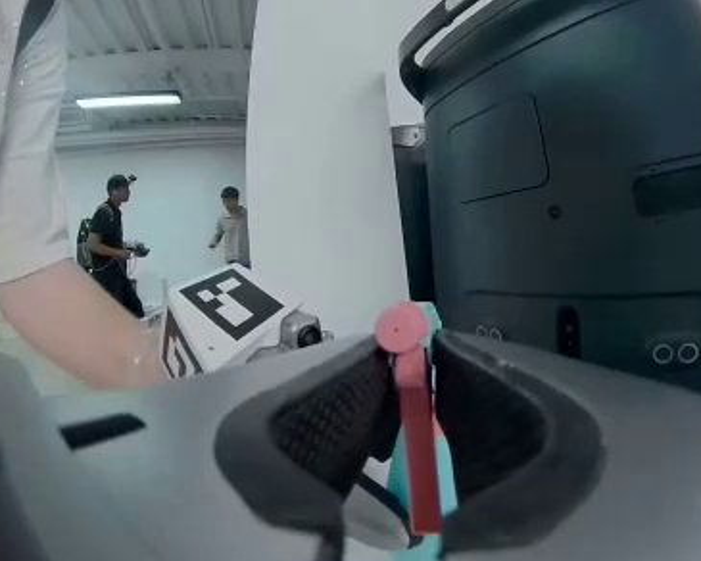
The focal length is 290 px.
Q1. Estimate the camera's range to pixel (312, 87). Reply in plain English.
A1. In camera coordinates, pixel (312, 87) has a depth of 40.5 centimeters.

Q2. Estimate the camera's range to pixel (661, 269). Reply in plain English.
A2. In camera coordinates, pixel (661, 269) has a depth of 18.2 centimeters.

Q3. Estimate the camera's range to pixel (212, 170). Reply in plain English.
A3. In camera coordinates, pixel (212, 170) has a depth of 367.1 centimeters.

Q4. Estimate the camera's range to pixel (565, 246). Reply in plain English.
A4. In camera coordinates, pixel (565, 246) has a depth of 26.3 centimeters.

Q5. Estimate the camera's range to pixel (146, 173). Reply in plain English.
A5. In camera coordinates, pixel (146, 173) has a depth of 351.8 centimeters.

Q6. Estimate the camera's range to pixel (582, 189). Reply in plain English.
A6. In camera coordinates, pixel (582, 189) has a depth of 23.0 centimeters.

